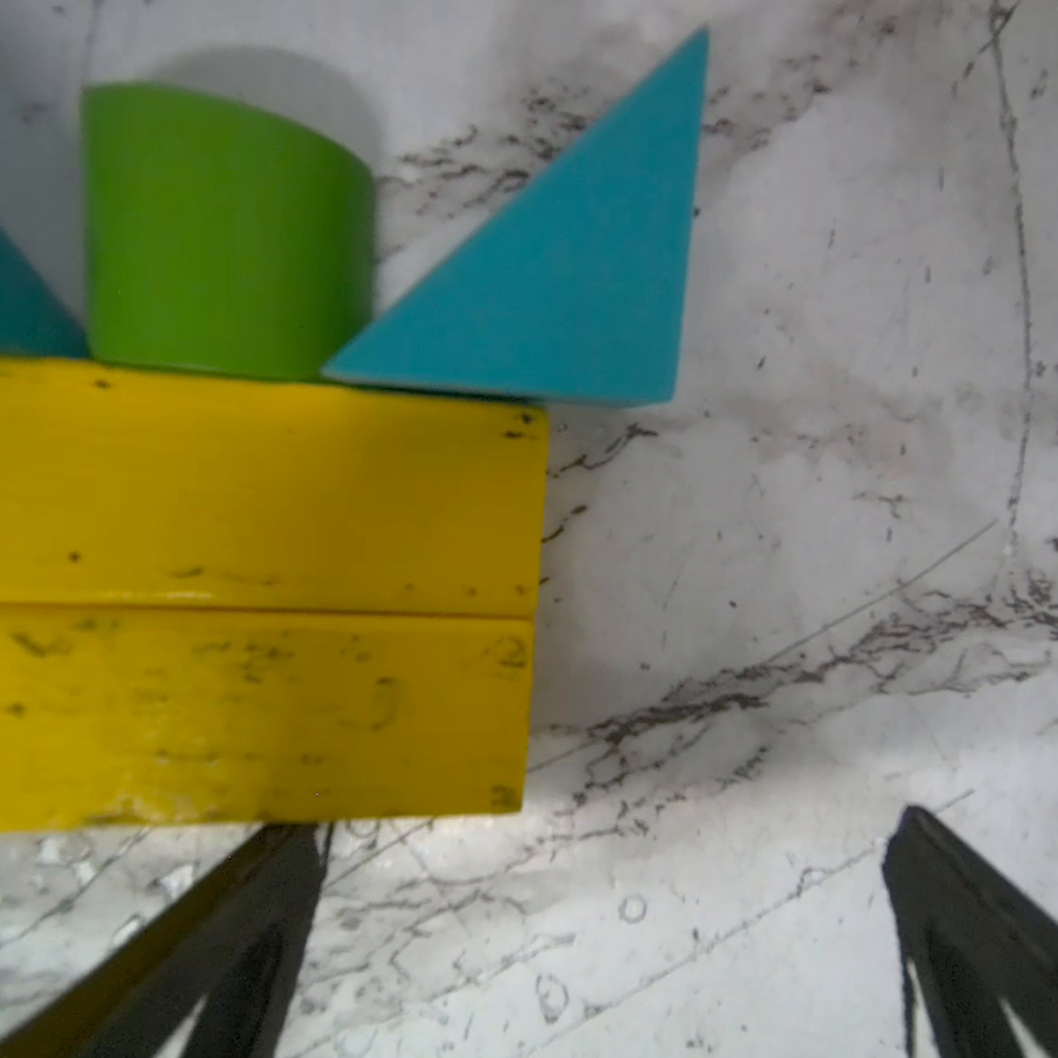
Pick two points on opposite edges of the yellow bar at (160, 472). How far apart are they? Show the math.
Actual size ≈ 2.8 cm
Opposite edges: (153, 604), (166, 374)
Size in the image = √((166 − 153)² + (604 − 374)²) = 230 px
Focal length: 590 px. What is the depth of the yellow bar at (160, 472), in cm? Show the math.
Depth = focal length × actual size ÷ size in the image = 590 × 2.8 ÷ 230 = 7.2 cm
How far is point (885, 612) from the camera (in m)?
0.116
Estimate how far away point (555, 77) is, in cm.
9.3
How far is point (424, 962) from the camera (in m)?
0.108
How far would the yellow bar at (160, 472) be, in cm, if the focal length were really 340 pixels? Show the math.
Depth = focal length × actual size ÷ size in the image = 340 × 2.8 ÷ 230 = 4.1 cm
